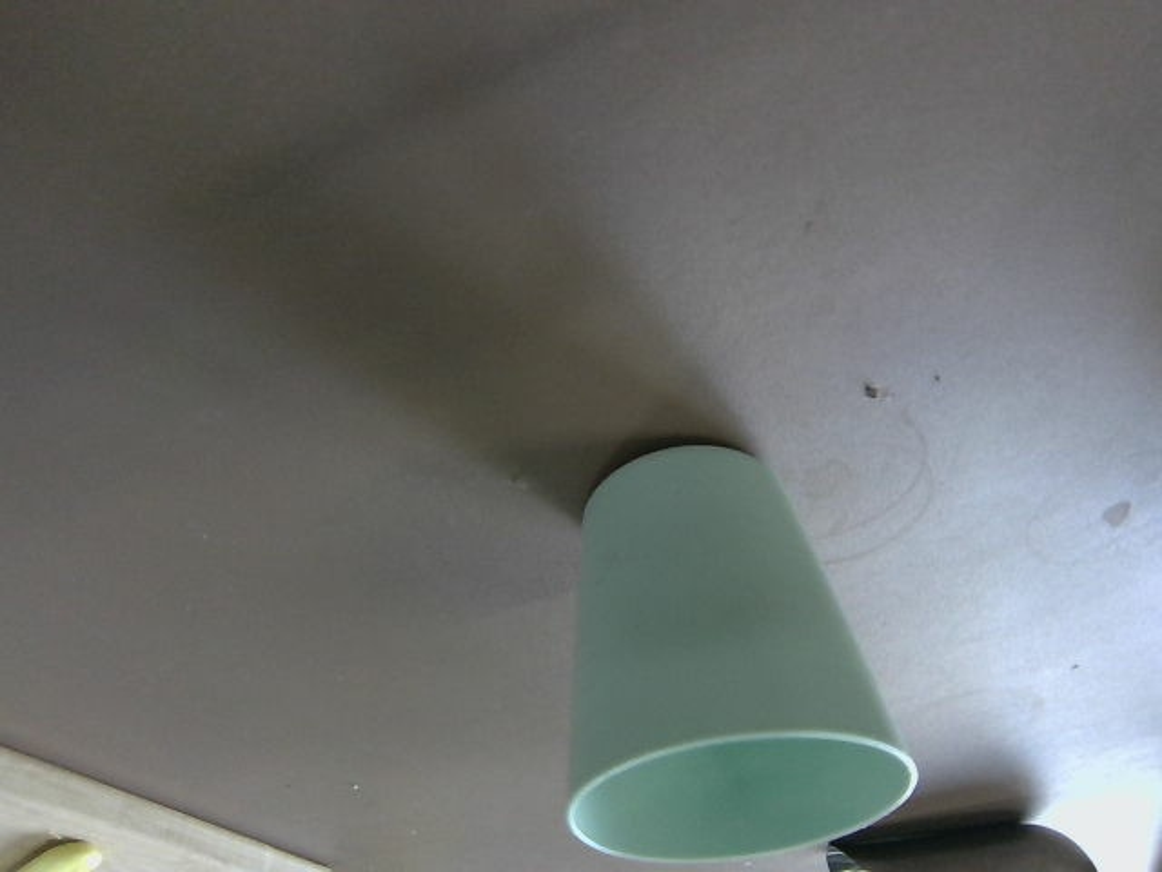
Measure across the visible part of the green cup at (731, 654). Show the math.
Physical span ~ 6.4 cm
Edge pixels: (575, 648), (860, 660)
Apparent span = sqrt((860 - 575)**2 + (660 - 648)**2) = 285 px
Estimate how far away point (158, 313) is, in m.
0.177
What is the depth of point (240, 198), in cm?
16.0
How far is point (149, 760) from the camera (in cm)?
33.2
